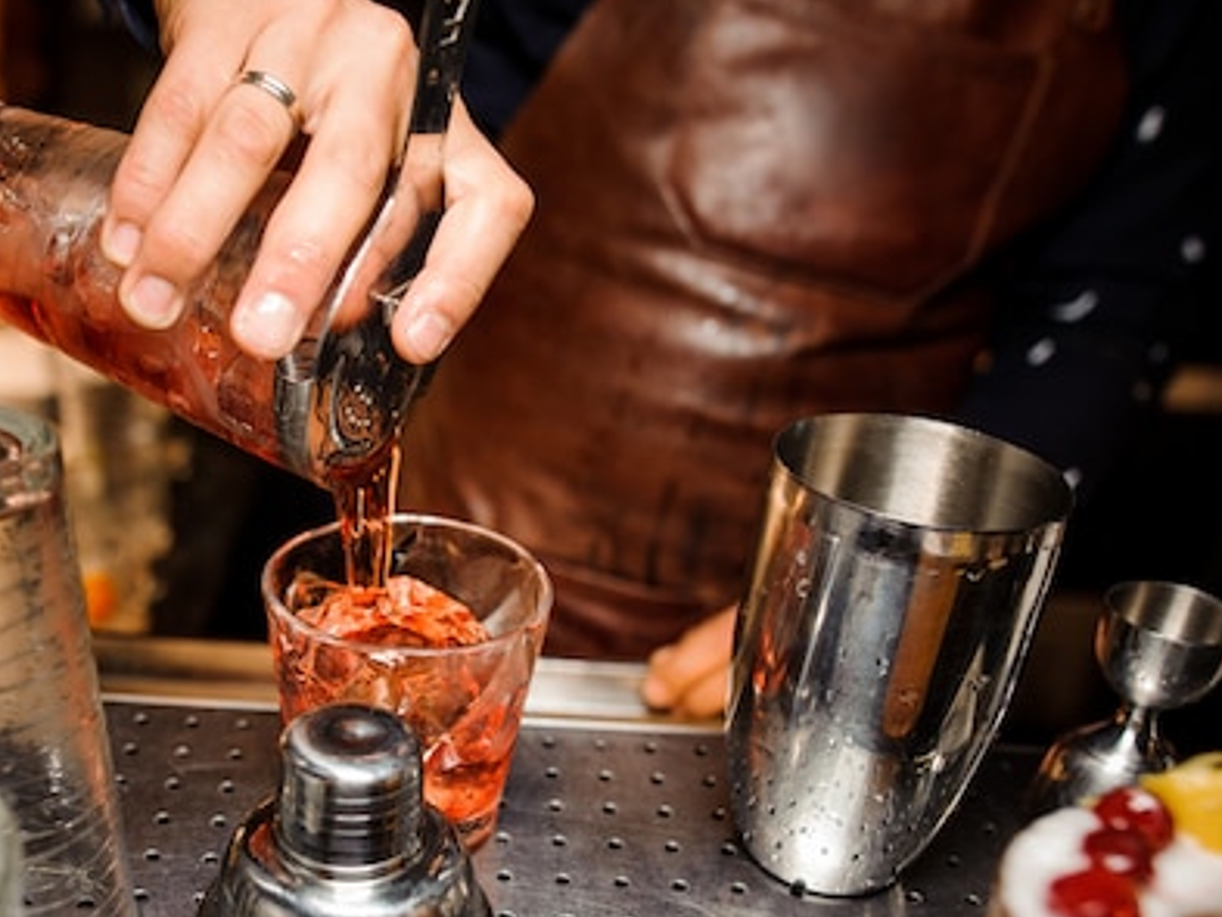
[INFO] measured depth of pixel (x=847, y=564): 19.6 in
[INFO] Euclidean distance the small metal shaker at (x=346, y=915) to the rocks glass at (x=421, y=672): 3.6 in
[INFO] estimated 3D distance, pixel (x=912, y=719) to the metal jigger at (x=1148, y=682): 3.2 in
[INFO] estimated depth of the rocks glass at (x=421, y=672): 20.3 in
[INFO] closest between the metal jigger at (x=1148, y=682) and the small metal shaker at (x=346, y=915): The small metal shaker
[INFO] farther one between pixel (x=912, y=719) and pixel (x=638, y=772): Pixel (x=638, y=772)
